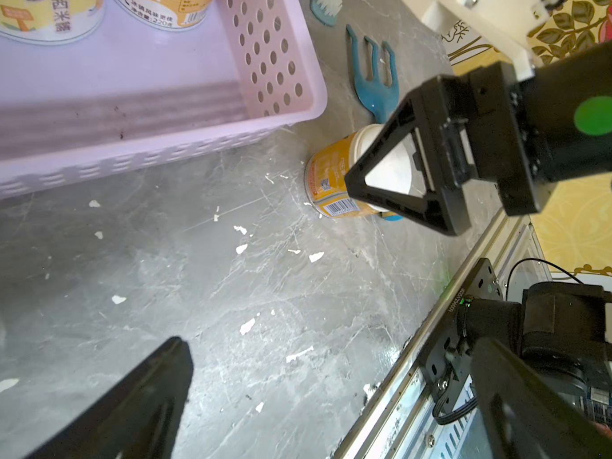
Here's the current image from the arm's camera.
**Question:** Wrist camera view: which way, up or down, to aim the gripper at the basket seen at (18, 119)?
**Answer:** Up.

**Question:** if the hand moves 0.06 m straight ahead, does it still fall short of the basket
Reply YES or NO.
**Answer:** YES.

**Question:** Checking alignment with the basket: does the arm go left or right?
**Answer:** Left.

